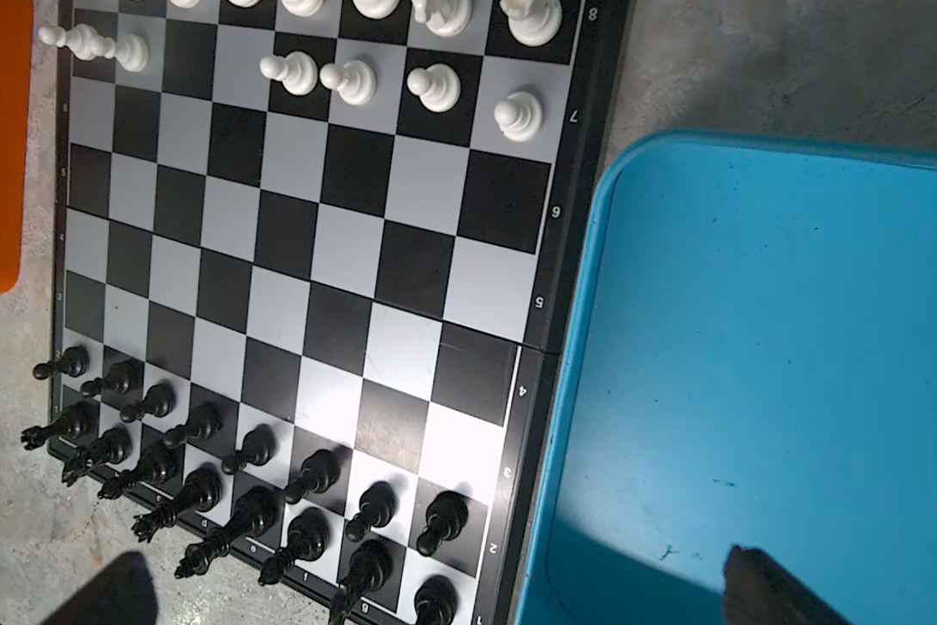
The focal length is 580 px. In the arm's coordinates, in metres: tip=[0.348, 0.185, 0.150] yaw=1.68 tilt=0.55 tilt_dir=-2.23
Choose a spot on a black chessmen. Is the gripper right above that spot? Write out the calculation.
Black chessmen: at (306, 530)
Going straight down, the gripper lands at: (545, 409)
Gap right in the image ≈ -0.113 m
Gap up in the image ≈ -0.080 m
Image right, in the arm's axes = (cos(yaw), sin(yaw)) = (cos(1.68), sin(1.68)) = (-0.109, 0.994)
Image up, in the arm's axes = (-sin(yaw), cos(yaw)) = (-0.994, -0.109)
Move = gap right × image right + gap up × image up = -0.113 × (-0.109, 0.994) + (-0.080) × (-0.994, -0.109) = (0.092, -0.104) m
Goal = tip + move = (0.348, 0.185) + (0.092, -0.104) = (0.440, 0.081) m
Distance to move = √(0.092² + (-0.104)²) = 0.139 m
Lined up (within 0.02 m)? 0.139 ≥ 0.02, so no
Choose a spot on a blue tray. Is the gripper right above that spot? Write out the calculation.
Blue tray: at (900, 362)
Going straight down, the gripper lands at: (545, 409)
Gap right in the image ≈ 0.101 m
Gap up in the image ≈ 0.010 m
Image right, in the arm's axes = (cos(yaw), sin(yaw)) = (cos(1.68), sin(1.68)) = (-0.109, 0.994)
Image up, in the arm's axes = (-sin(yaw), cos(yaw)) = (-0.994, -0.109)
Move = gap right × image right + gap up × image up = 0.101 × (-0.109, 0.994) + 0.010 × (-0.994, -0.109) = (-0.021, 0.099) m
Goal = tip + move = (0.348, 0.185) + (-0.021, 0.099) = (0.327, 0.284) m
Distance to move = √((-0.021)² + 0.099²) = 0.101 m
Lined up (within 0.02 m)? 0.101 ≥ 0.02, so no
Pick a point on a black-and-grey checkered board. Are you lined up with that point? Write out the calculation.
Black-and-grey checkered board: at (323, 255)
Going straight down, the gripper lands at: (545, 409)
Gap right in the image ≈ -0.105 m
Gap up in the image ≈ 0.036 m
Image right, in the arm's axes = (cos(yaw), sin(yaw)) = (cos(1.68), sin(1.68)) = (-0.109, 0.994)
Image up, in the arm's axes = (-sin(yaw), cos(yaw)) = (-0.994, -0.109)
Move = gap right × image right + gap up × image up = -0.105 × (-0.109, 0.994) + 0.036 × (-0.994, -0.109) = (-0.024, -0.108) m
Goal = tip + move = (0.348, 0.185) + (-0.024, -0.108) = (0.324, 0.077) m
Distance to move = √((-0.024)² + (-0.108)²) = 0.111 m
Lined up (within 0.02 m)? 0.111 ≥ 0.02, so no
